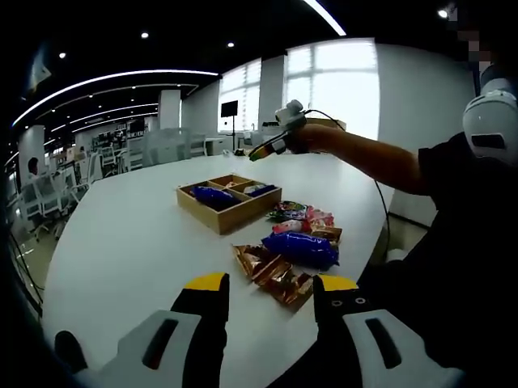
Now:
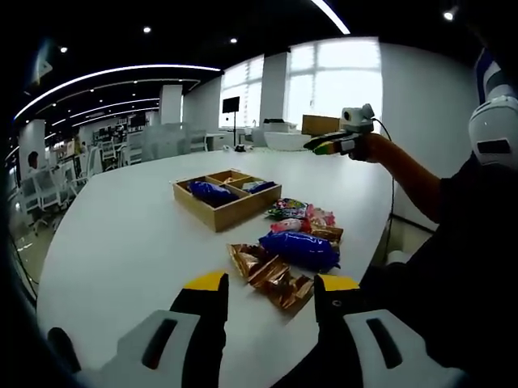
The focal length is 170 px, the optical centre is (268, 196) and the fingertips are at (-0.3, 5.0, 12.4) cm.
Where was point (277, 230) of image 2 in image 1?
[278, 231]
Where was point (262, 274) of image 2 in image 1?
[265, 273]
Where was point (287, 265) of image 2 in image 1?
[289, 264]
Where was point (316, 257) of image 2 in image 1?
[316, 256]
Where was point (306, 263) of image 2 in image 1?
[307, 261]
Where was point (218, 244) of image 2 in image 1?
[223, 246]
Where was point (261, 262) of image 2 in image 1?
[264, 261]
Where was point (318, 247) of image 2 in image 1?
[318, 246]
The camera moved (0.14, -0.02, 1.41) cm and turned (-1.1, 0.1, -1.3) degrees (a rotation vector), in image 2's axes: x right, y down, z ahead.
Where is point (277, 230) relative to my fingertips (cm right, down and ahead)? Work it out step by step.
In image 1: (278, 231)
Lens distortion: small
Corrected for the turn = (278, 231) rotated by (1.1, -0.1, 1.3) degrees = (277, 228)
Parallax in y = 228 - 230 = -2 px, too small to triangulate
Depth by eye ≈ 29.0 cm
Right of the camera ≈ 1.5 cm
Down from the camera ≈ 6.0 cm
From the fingertips = (right, down, depth) - fingertips = (1.5, 6.0, 29.0) - (-0.3, 5.0, 12.4) = (1.8, 1.0, 16.6) cm
If I closed now, would that point be between the fingertips? no
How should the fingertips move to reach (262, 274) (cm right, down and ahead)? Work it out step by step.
In image 1: (265, 273)
Lens distortion: small
Corrected for the turn = (265, 273) rotated by (1.1, -0.1, 1.3) degrees = (263, 269)
Parallax in y = 269 - 274 = -5 px, too small to triangulate
Depth by eye ≈ 19.4 cm
Right of the camera ≈ -0.7 cm
Down from the camera ≈ 9.6 cm
From the fingertips = (right, down, depth) - fingertips = (-0.7, 9.6, 19.4) - (-0.3, 5.0, 12.4) = (-0.4, 4.6, 7.0) cm
If I closed now, would that point be between the fingertips? no
